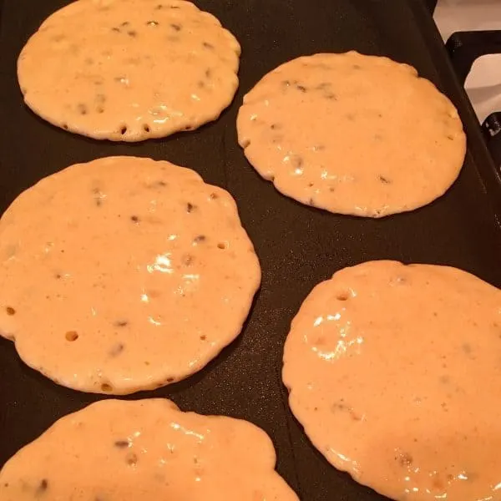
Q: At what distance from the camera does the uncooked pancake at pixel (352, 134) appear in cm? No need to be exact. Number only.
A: 49
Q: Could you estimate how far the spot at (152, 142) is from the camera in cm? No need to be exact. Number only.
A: 49
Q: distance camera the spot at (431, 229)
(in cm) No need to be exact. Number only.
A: 47
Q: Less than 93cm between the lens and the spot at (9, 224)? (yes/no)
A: yes
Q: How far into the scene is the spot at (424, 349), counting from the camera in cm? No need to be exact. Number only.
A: 43
